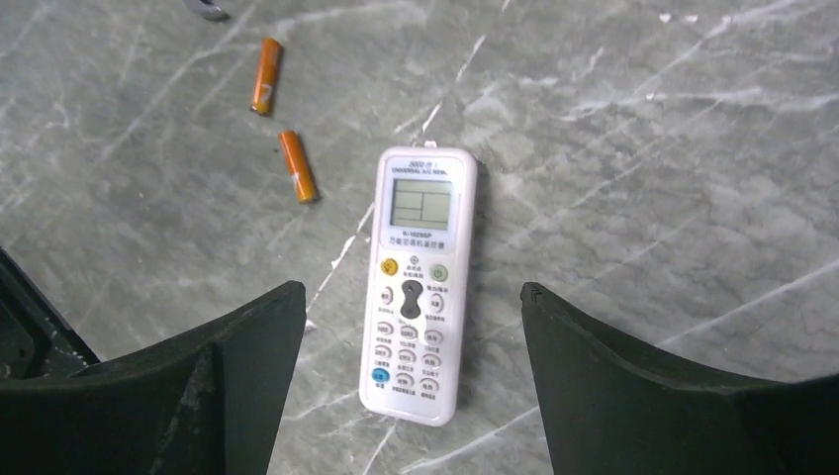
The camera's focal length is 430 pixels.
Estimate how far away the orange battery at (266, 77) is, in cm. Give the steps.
Real size ≈ 4.4 cm
Opposite edges: (260, 114), (273, 40)
Size in pixels = √((273 − 260)² + (114 − 40)²) = 75 px
Distance from the camera = focal length × real size ÷ size in pixels = 430 × 4.4 ÷ 75 = 25.2 cm
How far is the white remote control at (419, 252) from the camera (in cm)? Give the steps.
Real size ≈ 13.1 cm
Opposite edges: (405, 419), (429, 148)
Size in pixels = √((429 − 405)² + (419 − 148)²) = 272 px
Distance from the camera = focal length × real size ÷ size in pixels = 430 × 13.1 ÷ 272 = 20.7 cm
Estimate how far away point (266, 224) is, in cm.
25.8
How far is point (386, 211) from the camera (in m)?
0.209
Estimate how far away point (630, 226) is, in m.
0.195
